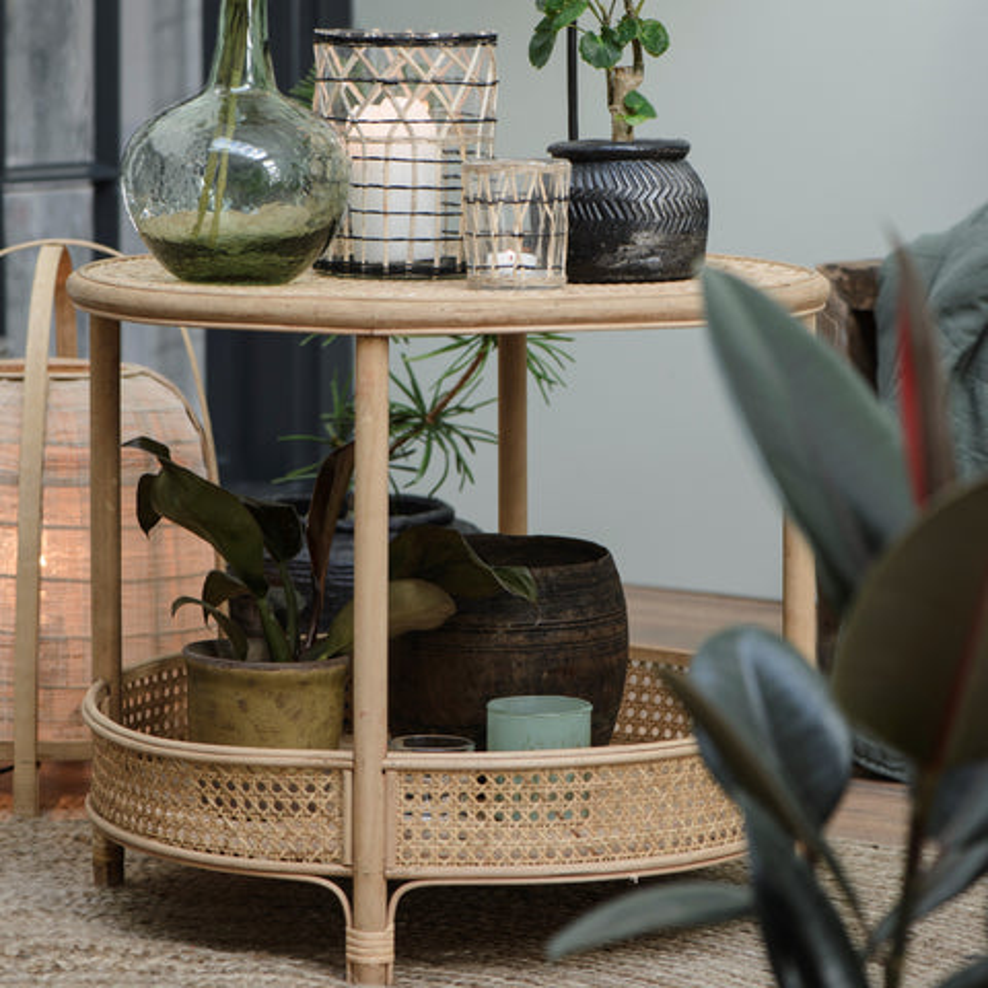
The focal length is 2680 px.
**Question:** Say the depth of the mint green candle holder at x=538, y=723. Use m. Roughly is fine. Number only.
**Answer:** 2.1

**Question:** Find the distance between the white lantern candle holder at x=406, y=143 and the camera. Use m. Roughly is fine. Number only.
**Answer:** 2.1

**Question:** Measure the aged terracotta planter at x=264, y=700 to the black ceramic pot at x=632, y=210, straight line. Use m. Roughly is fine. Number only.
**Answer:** 0.5

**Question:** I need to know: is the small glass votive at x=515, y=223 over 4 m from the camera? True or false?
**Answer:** false

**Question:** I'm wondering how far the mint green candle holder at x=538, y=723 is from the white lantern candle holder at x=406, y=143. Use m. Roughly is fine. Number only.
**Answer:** 0.5

